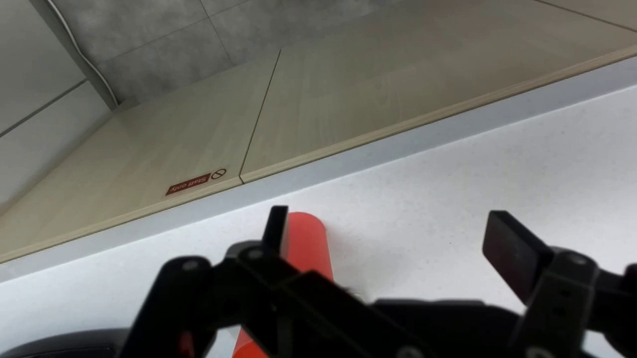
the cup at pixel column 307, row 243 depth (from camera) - 34.6 centimetres
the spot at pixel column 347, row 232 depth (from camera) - 40.0 centimetres
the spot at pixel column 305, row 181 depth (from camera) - 37.6 centimetres
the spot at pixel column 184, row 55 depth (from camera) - 119.3 centimetres
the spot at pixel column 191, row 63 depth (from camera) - 120.9 centimetres
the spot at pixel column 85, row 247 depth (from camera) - 43.7 centimetres
